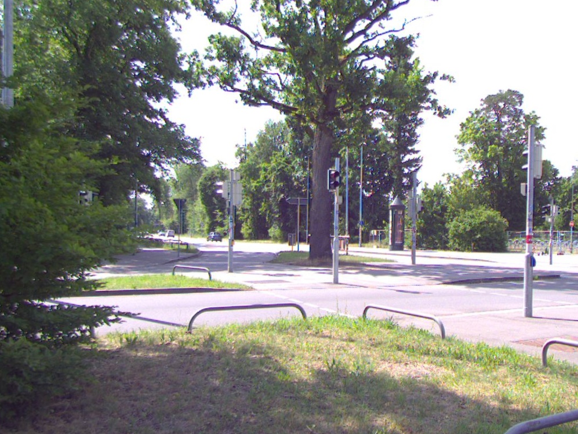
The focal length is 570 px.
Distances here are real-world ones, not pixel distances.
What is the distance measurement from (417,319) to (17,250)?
7.25 m

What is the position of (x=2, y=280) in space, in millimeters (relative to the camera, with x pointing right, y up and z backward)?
(-1979, -425, -4075)

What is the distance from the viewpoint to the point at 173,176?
117ft

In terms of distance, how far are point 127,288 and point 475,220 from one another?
45.9 m

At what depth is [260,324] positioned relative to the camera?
801 cm

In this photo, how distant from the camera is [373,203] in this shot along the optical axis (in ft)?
244

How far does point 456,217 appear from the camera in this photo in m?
55.4

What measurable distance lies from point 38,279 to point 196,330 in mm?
2974

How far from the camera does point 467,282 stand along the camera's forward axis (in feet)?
53.4

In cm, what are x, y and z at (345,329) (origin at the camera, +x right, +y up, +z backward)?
(78, -147, -766)

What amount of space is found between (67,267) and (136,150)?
31800 mm

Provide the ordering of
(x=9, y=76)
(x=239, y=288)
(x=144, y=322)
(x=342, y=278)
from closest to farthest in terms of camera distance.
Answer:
1. (x=9, y=76)
2. (x=144, y=322)
3. (x=239, y=288)
4. (x=342, y=278)

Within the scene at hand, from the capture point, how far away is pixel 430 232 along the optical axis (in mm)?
58402

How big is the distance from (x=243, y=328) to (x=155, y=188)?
62312mm

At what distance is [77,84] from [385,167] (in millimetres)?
71223

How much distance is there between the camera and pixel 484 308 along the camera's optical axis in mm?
10961

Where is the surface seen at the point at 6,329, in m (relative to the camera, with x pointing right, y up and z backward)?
(-1.96, -0.76, -4.09)

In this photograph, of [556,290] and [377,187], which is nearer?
[556,290]

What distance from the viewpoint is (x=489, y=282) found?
16604 millimetres

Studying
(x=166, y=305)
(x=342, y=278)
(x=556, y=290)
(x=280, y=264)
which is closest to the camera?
(x=166, y=305)

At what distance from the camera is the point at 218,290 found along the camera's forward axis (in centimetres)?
1303

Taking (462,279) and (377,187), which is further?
(377,187)

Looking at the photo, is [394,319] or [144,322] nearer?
[144,322]
